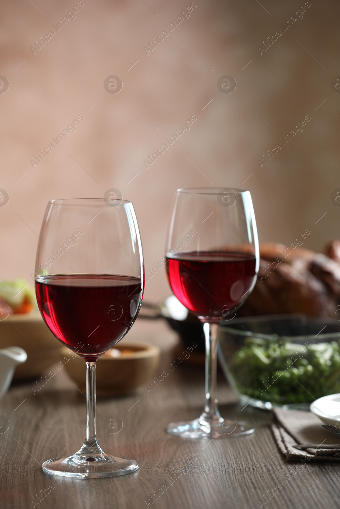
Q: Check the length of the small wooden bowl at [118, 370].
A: Tip to tip, the small wooden bowl at [118, 370] measures about 0.092 m.
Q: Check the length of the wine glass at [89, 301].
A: Tip to tip, the wine glass at [89, 301] measures about 0.209 m.
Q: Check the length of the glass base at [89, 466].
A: Tip to tip, the glass base at [89, 466] measures about 0.073 m.
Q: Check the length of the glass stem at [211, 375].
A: Tip to tip, the glass stem at [211, 375] measures about 0.093 m.
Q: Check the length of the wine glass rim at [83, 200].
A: Tip to tip, the wine glass rim at [83, 200] measures about 0.063 m.
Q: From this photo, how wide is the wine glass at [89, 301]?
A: For the wine glass at [89, 301], the width is 0.078 m.
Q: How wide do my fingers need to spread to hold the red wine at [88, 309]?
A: The red wine at [88, 309] measures 0.075 m across.
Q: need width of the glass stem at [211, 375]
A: The glass stem at [211, 375] measures 0.009 m across.
